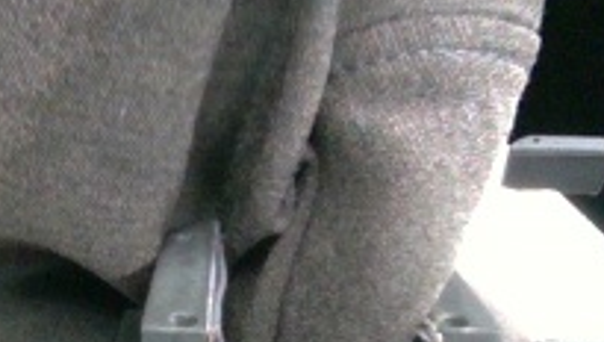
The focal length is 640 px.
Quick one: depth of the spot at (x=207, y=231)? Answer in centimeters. 9.8
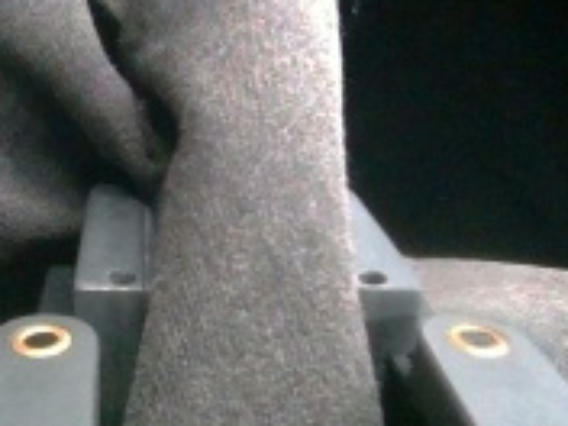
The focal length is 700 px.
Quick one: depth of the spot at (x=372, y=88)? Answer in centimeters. 158.8
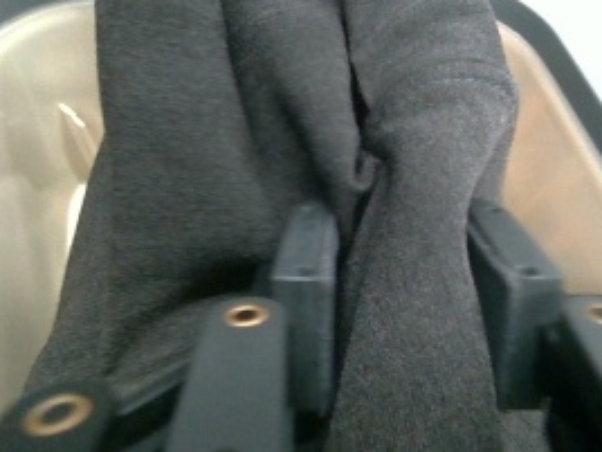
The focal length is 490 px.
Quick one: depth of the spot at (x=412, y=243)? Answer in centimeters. 7.8
